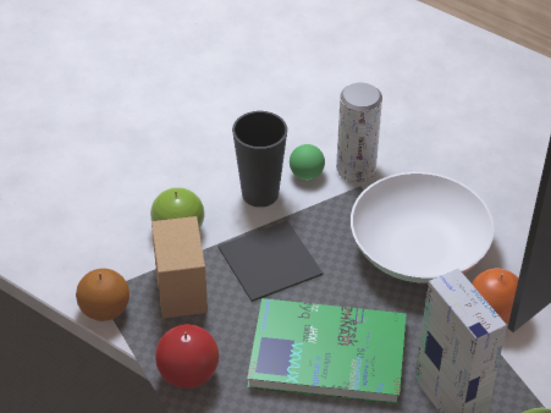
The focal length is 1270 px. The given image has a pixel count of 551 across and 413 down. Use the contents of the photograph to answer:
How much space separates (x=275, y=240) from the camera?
1595 mm

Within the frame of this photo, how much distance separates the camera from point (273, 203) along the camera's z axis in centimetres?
164.3

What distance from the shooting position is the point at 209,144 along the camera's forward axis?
1718mm

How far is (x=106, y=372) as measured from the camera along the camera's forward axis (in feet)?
7.21

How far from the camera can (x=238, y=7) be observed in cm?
192.2

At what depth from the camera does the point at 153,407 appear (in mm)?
2147

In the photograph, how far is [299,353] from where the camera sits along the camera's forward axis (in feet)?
4.78

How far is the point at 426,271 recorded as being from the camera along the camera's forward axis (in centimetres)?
155.9

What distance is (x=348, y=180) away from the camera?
1.67 m

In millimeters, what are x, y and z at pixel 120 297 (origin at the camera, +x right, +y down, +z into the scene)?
(-179, 105, 1481)
